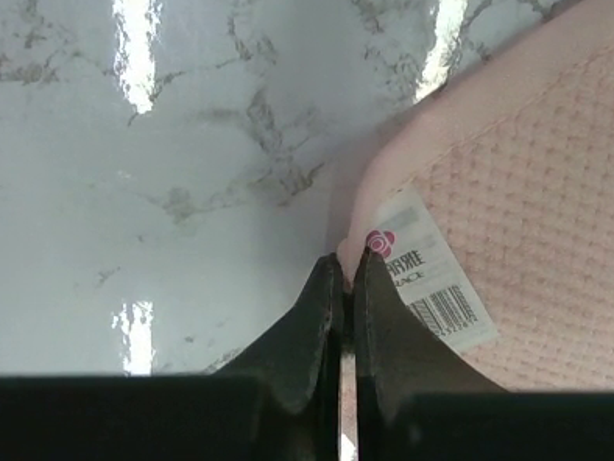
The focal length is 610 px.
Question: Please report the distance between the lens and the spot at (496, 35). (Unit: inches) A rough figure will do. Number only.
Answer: 5

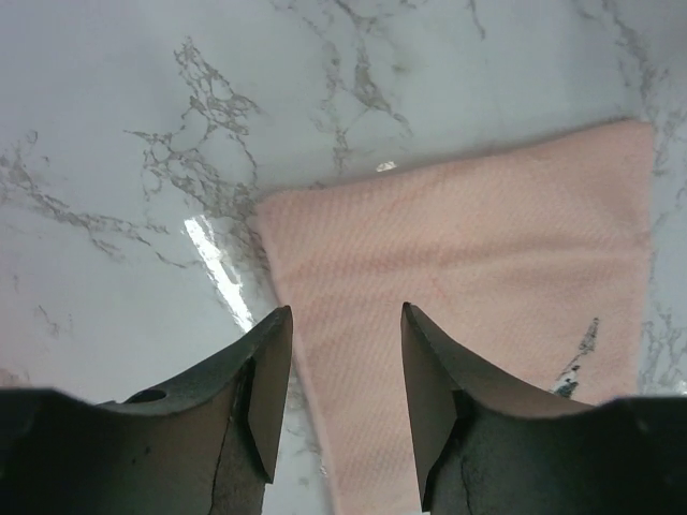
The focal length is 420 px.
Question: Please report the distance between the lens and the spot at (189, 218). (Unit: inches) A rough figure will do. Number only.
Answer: 9

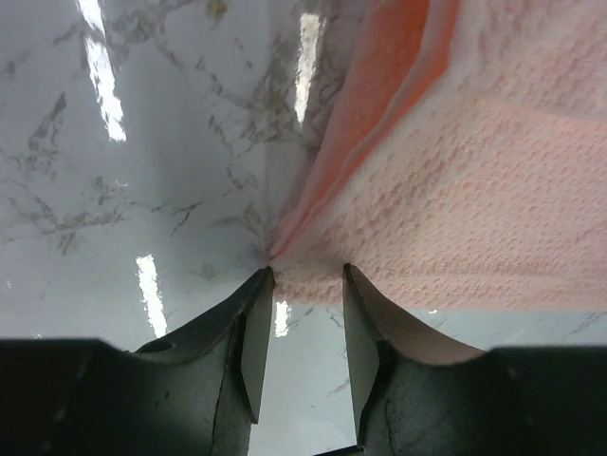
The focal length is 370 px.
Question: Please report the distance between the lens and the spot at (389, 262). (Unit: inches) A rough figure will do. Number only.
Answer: 6

